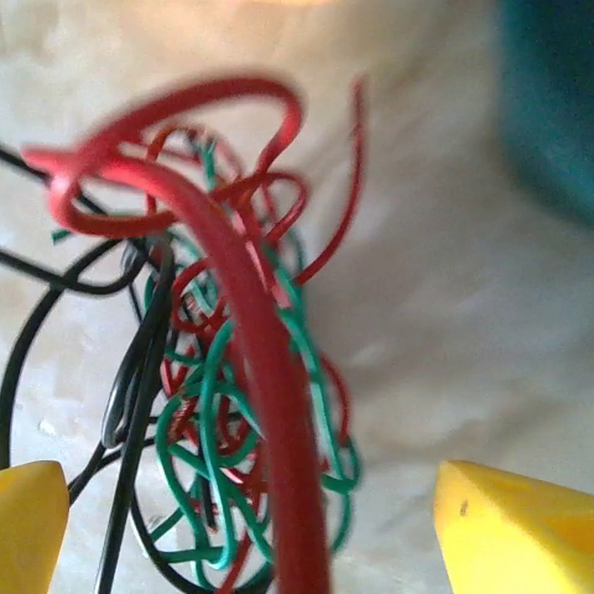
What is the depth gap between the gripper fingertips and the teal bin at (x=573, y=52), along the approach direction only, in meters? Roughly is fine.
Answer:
0.09 meters.
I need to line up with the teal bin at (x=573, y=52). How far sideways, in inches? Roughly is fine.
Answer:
4 inches right or so.
